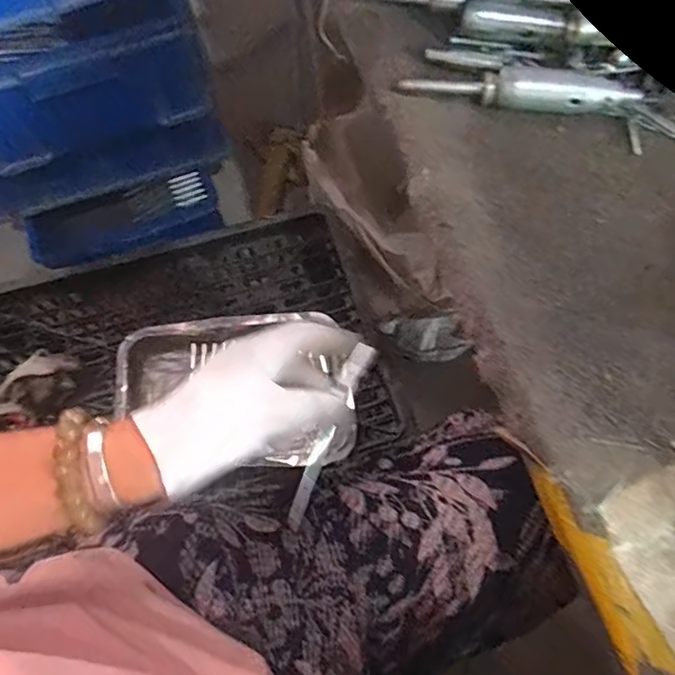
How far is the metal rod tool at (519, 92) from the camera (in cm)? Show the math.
Opposite edges: (400, 80), (644, 99)
Physical size across the view ≈ 16.0 cm
Size in pixels = √((644 - 400)² + (99 - 80)²) = 245 px
Focal length ≈ 530 px
Distance = focal length · physical size / size in pixels = 530 · 16.0 / 245 = 34.6 cm
